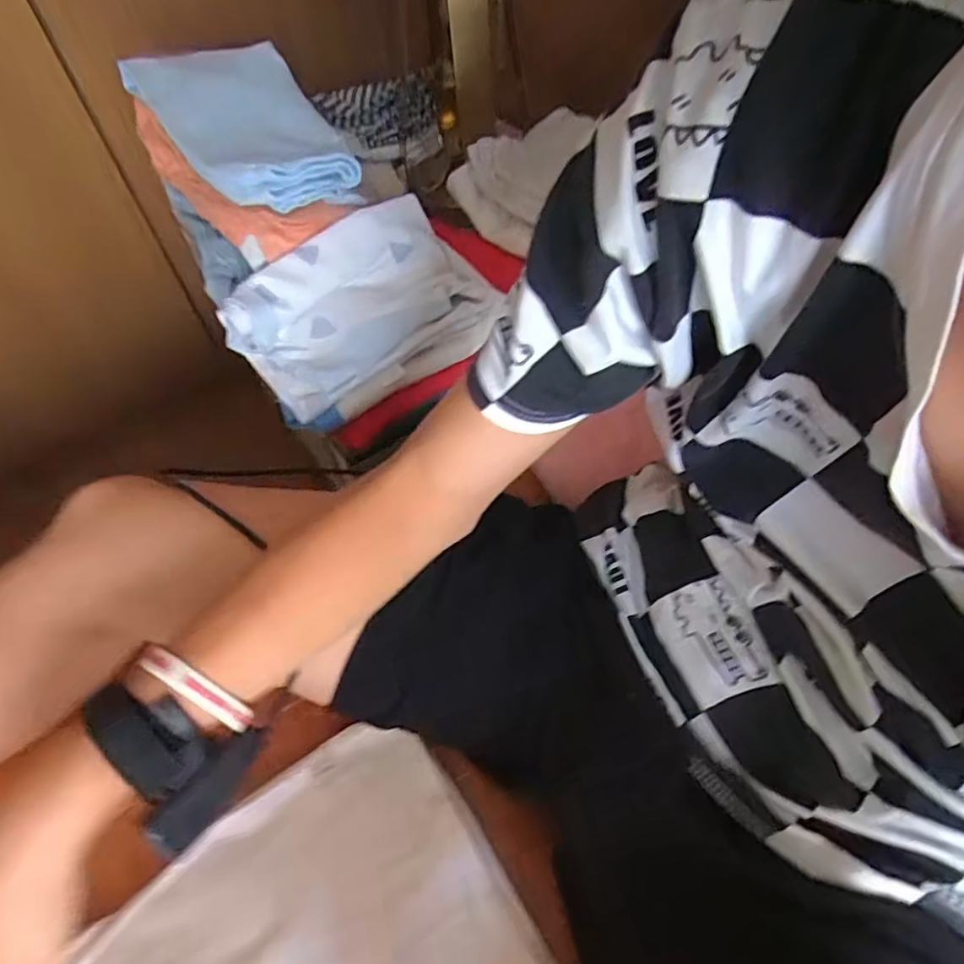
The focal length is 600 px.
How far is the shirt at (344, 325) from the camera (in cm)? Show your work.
Endpoints: (261, 378), (461, 256)
Real size: about 22.4 cm
Apparent size = sqrt((461 - 261)^2 + (378 - 256)^2) = 234 px
Depth = focal length * real size / apparent size = 600 * 22.4 / 234 = 57.4 cm
